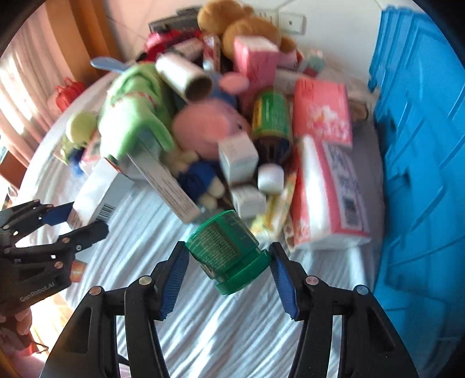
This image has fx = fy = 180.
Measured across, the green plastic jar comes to 0.035 metres.
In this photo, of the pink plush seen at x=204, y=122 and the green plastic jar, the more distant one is the pink plush.
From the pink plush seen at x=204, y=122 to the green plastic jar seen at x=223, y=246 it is 0.124 metres.
